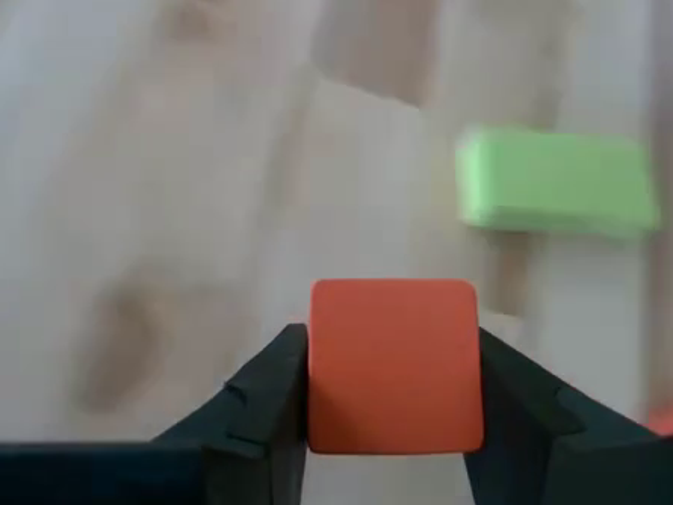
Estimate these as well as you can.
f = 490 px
* **depth reading for the spot at pixel <65, 183>:** 13.5 centimeters
* **camera range to the spot at pixel <94, 415>:** 12.0 centimeters
* **the spot at pixel <386, 177> camera range:** 15.5 centimeters
* **the spot at pixel <117, 145> depth:** 14.1 centimeters
* **farther-by the spot at pixel <637, 148> vs the spot at pixel <40, 236>:** 3.1 centimeters
* **depth of the spot at pixel <53, 248>:** 13.0 centimeters
